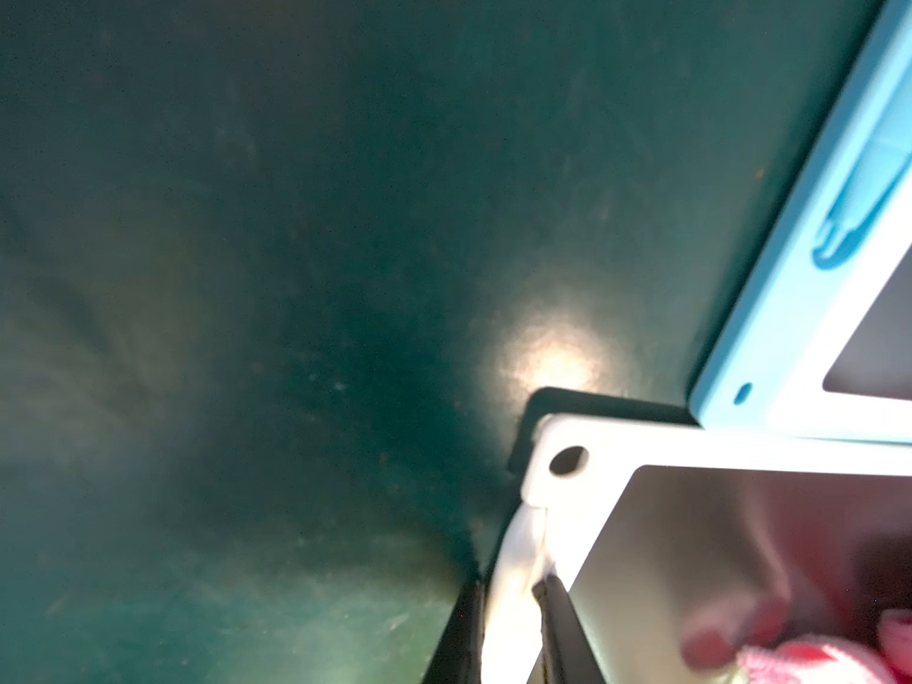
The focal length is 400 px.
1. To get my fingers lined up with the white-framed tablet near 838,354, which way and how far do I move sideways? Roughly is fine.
0.06 m right
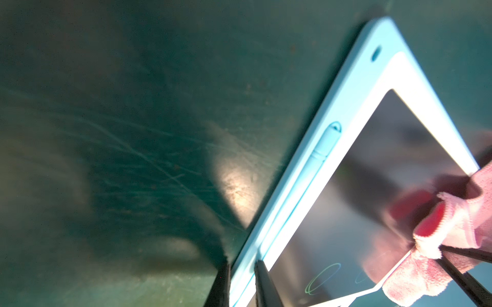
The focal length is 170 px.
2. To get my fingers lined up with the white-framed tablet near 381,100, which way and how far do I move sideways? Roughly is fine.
0.06 m right
